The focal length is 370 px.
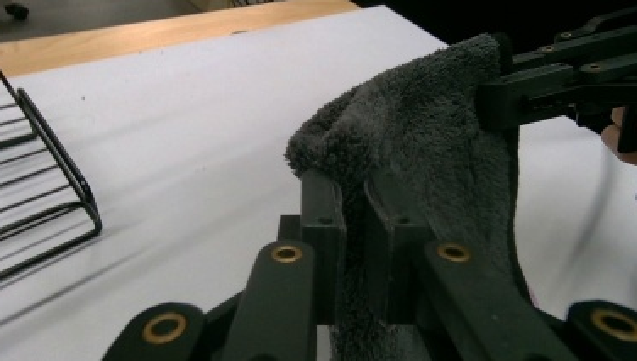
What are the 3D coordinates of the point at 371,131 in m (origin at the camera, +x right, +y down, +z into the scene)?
(0.015, -0.014, 0.107)

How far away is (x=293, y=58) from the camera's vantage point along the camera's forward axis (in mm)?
426

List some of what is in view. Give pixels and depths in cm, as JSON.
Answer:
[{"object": "rack", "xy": [24, 182], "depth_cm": 23.9}, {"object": "towel", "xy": [424, 149], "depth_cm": 15.3}]

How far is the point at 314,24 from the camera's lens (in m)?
0.499

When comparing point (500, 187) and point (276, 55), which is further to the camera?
point (276, 55)

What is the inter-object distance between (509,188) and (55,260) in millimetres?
249

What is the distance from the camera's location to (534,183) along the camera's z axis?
0.360 metres

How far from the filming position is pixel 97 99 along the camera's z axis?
12.12 inches

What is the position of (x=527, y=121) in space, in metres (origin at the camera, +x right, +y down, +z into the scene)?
(0.096, -0.027, 0.170)

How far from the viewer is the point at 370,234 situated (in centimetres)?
9.2

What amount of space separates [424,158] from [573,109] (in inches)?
3.09

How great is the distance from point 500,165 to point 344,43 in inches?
14.10

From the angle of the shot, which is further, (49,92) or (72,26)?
(72,26)

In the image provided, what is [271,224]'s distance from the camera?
26.1cm

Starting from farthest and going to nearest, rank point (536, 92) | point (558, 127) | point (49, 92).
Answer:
point (558, 127) → point (49, 92) → point (536, 92)

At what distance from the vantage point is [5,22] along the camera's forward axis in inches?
51.21

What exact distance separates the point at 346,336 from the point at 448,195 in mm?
90

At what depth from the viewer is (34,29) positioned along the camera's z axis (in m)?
1.314
